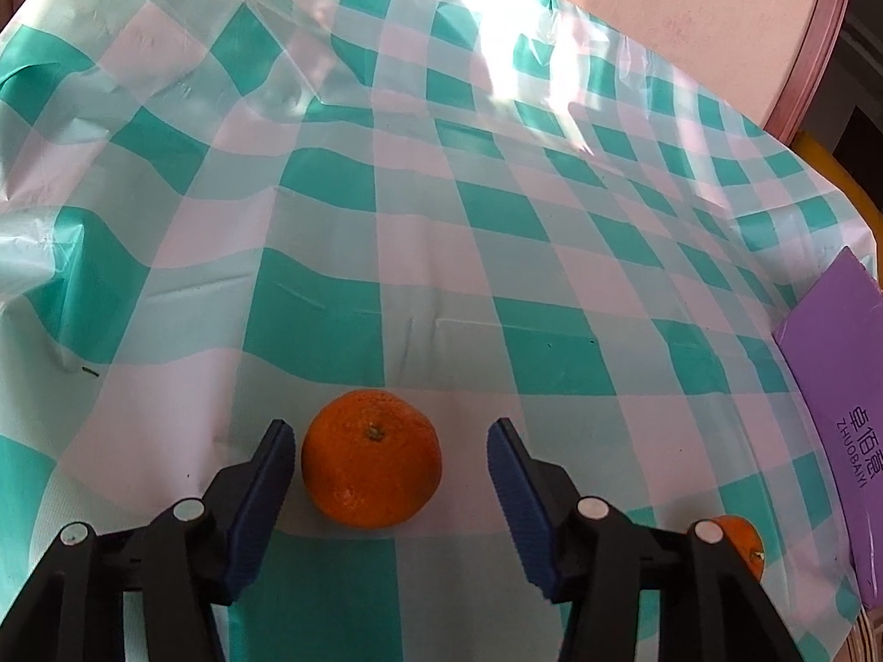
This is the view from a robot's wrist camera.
Does the orange at pixel (369, 453) have a width above 0.02 metres? Answer in JSON.
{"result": true}
Which direction in the image, down or up, should the orange at pixel (369, 453) be moved toward the green-checked cloth at pixel (242, 179)? Answer in JSON.
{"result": "up"}
The orange at pixel (369, 453) is fixed. To meet it, should the green-checked cloth at pixel (242, 179) go farther from the camera or closer to the camera? Reply with one of those two words. Answer in JSON.
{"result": "closer"}
